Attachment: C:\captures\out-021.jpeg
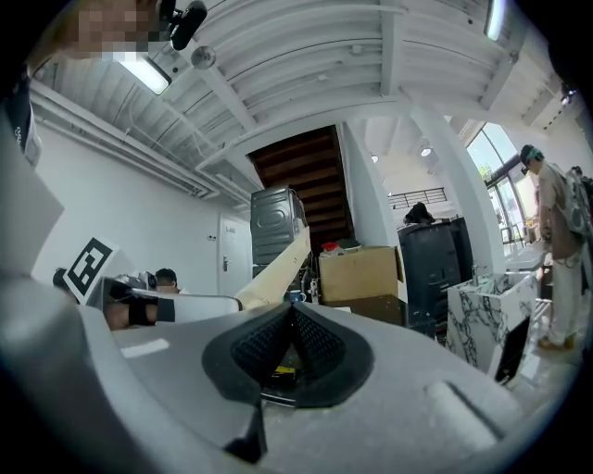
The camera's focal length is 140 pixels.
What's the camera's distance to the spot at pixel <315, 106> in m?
1.20 m

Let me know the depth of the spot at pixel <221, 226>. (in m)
2.79 m

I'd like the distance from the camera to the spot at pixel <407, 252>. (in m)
1.05 m

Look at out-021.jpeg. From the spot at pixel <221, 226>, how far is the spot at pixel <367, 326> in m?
3.17 m

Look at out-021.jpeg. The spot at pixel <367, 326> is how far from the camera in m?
0.07 m

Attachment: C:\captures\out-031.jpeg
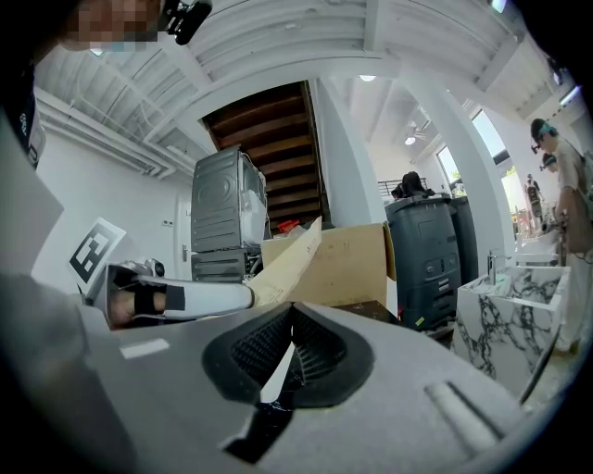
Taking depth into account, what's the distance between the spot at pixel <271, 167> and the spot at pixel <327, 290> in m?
1.78 m

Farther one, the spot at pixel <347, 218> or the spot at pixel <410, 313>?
The spot at pixel <347, 218>

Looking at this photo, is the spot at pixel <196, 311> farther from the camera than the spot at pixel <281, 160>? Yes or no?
No

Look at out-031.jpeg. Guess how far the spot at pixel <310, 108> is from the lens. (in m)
1.28 m

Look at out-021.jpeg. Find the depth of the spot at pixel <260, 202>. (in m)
1.47 m

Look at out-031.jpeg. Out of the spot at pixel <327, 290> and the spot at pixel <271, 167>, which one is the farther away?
The spot at pixel <271, 167>

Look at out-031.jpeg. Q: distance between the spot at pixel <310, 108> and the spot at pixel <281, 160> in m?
0.76 m

